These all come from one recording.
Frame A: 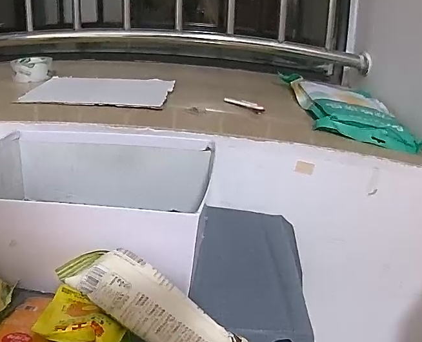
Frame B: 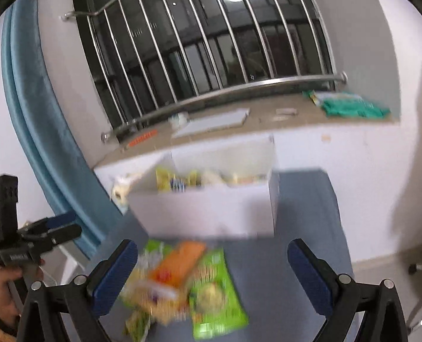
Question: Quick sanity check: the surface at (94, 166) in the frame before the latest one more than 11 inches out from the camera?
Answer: Yes.

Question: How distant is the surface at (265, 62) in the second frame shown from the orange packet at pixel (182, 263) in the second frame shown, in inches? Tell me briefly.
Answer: Roughly 33.4 inches.

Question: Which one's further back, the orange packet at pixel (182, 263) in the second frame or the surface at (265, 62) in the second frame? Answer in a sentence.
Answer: The farther one is the surface at (265, 62) in the second frame.

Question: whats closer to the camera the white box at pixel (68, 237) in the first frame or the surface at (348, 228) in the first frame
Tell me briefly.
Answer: the white box at pixel (68, 237) in the first frame

